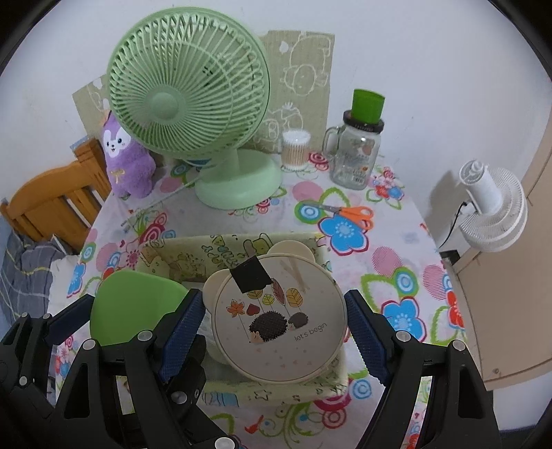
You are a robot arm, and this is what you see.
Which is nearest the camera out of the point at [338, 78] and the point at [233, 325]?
the point at [233, 325]
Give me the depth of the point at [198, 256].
roughly 0.228 m
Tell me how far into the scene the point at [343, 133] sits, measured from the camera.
roughly 0.324 m
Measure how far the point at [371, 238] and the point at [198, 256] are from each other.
roughly 0.264 m
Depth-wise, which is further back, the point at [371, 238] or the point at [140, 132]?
the point at [371, 238]
